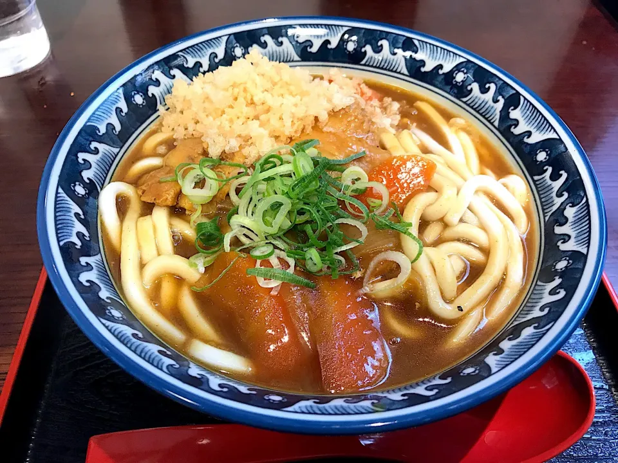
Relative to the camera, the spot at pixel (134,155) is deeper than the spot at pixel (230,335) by 1.9 inches.
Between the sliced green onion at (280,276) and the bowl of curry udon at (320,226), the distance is 1.0 inches.
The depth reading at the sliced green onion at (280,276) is 8.3 inches.
